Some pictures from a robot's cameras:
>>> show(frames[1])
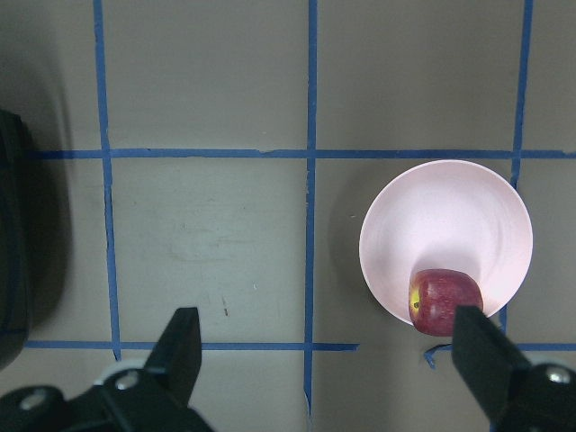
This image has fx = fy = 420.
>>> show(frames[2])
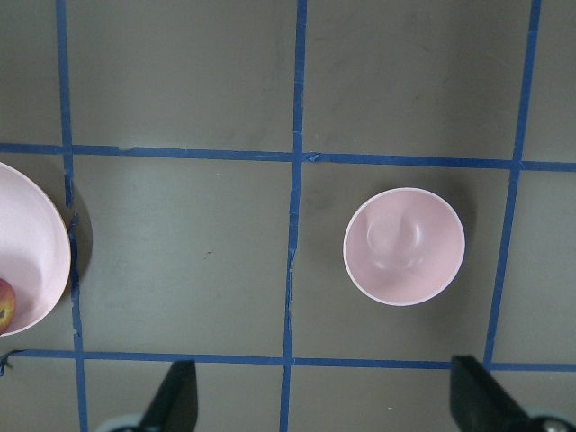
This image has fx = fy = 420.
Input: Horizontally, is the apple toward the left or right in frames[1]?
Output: right
